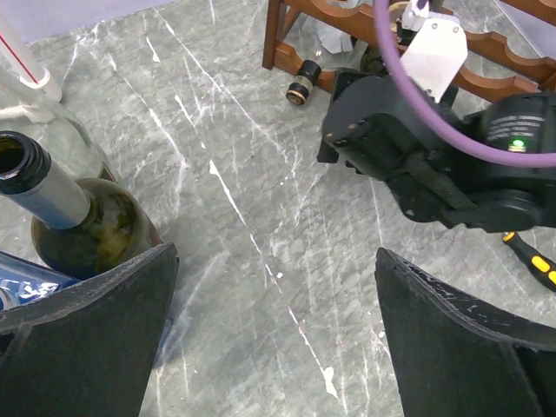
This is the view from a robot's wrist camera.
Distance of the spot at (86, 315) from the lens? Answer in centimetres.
Around 8.5 cm.
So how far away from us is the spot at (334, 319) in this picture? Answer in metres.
Around 0.449 m.
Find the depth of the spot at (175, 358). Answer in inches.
Around 16.4 in.
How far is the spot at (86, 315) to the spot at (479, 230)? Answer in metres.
Around 0.535 m.
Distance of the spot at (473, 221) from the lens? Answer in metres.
Around 0.253 m.
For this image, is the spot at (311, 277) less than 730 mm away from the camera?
Yes.
